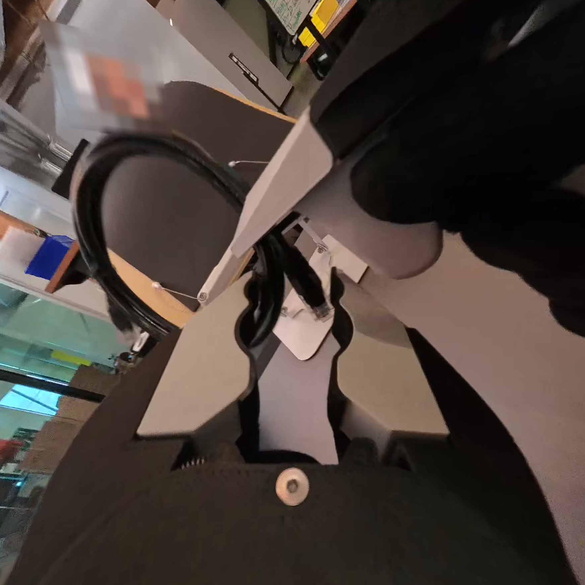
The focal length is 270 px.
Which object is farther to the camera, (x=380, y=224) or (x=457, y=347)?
(x=457, y=347)

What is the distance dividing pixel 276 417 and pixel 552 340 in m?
0.334

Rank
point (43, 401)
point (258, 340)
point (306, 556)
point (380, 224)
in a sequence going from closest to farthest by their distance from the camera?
point (306, 556)
point (380, 224)
point (258, 340)
point (43, 401)

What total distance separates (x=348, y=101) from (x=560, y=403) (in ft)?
0.775

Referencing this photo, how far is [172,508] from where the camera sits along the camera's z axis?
0.046m

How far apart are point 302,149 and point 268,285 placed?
63 millimetres

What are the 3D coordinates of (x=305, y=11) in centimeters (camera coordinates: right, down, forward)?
(4.7, -103.6, 102.1)

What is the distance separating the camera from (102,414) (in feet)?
0.214

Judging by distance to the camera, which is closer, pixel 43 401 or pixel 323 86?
pixel 323 86

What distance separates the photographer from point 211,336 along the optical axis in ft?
0.293

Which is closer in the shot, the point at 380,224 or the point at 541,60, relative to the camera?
the point at 541,60

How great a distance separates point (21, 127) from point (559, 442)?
426.0 cm

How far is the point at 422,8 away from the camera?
0.047m

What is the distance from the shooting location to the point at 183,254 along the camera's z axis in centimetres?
38.0

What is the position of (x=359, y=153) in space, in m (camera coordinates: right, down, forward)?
(0.018, -0.037, 0.072)

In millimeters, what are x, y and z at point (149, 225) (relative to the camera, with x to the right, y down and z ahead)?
(-214, -100, 407)

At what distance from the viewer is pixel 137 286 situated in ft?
1.298

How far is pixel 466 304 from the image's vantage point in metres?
0.259

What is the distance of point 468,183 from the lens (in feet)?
0.201

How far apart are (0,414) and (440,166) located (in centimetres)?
615.4

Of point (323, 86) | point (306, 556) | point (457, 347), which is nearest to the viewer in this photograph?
point (306, 556)

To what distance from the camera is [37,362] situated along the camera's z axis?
13.416ft

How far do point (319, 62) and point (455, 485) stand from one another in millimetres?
3319
